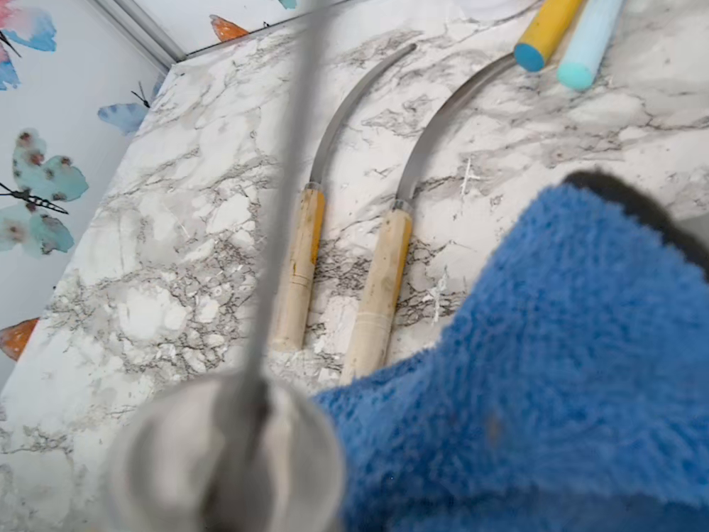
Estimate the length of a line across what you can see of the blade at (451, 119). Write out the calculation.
True span ≈ 13.1 cm
Edges: (395, 194), (499, 57)
Span in pixels = √((499 - 395)² + (194 - 57)²) = 172 px
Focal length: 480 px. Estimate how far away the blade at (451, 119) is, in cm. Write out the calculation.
Distance from the camera = focal length × true span / span in pixels = 480 × 13.1 / 172 = 36.6 cm
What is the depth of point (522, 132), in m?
0.337
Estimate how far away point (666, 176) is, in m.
0.275
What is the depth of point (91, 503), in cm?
38.4
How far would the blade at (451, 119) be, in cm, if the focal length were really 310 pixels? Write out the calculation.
Distance from the camera = focal length × true span / span in pixels = 310 × 13.1 / 172 = 23.6 cm
